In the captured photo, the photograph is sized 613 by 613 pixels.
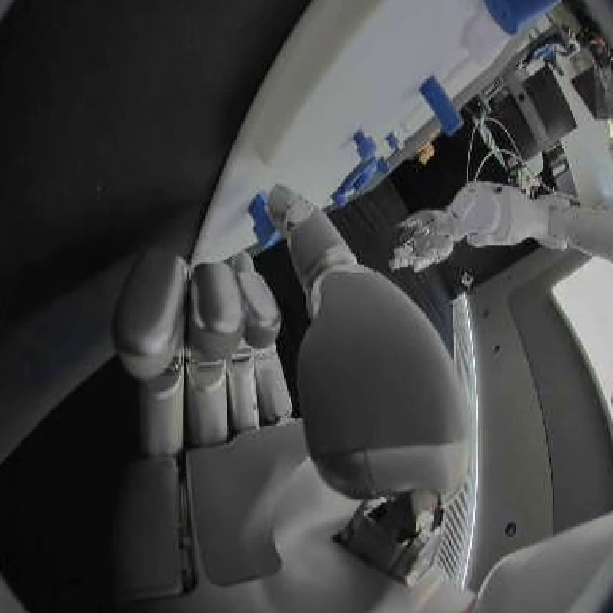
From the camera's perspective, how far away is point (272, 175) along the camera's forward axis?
0.127m

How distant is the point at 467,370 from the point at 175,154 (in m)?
2.592

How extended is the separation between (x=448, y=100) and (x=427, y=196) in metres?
2.962

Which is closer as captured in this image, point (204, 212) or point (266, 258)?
point (204, 212)

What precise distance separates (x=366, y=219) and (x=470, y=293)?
7.633ft

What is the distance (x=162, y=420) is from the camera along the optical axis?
6.6 cm

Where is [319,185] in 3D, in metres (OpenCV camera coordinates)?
(0.016, -0.105, 0.216)

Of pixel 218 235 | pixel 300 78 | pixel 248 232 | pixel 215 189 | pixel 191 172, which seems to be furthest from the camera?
pixel 248 232

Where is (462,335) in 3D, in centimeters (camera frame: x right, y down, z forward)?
(192.9, 30.1, 223.0)

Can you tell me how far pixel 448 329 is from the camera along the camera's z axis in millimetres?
2193

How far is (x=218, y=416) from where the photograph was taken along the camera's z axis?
0.277ft

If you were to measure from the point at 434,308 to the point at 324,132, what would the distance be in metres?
2.313

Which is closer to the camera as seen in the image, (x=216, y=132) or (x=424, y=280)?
(x=216, y=132)

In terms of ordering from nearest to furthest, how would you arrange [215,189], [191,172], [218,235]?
1. [191,172]
2. [215,189]
3. [218,235]

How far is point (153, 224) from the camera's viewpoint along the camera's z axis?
0.296 ft

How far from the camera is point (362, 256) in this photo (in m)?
1.264

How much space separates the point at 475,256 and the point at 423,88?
129.35 inches

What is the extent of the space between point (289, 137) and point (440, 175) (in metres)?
3.049

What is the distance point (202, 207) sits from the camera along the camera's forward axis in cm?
11.4

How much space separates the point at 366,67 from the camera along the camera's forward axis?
0.066m

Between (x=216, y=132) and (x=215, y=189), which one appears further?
(x=215, y=189)

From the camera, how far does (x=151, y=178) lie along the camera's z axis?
0.223 feet

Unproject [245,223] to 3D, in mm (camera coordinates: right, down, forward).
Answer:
(-49, -54, 162)
